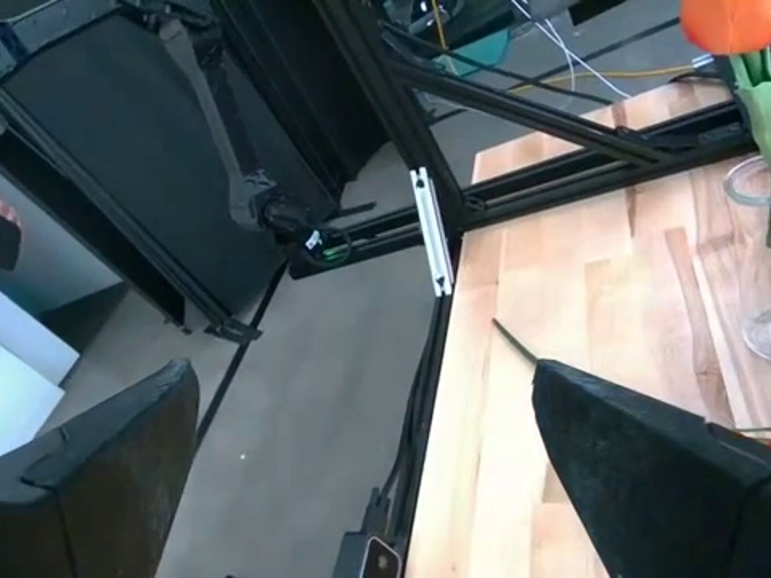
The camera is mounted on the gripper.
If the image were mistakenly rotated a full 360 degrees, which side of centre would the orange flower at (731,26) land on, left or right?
right

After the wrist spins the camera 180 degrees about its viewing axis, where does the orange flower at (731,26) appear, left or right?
left

